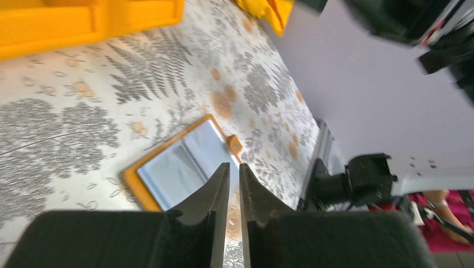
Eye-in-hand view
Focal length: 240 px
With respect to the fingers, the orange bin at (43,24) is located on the left.
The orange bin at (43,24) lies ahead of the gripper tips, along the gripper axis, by 8.4 cm.
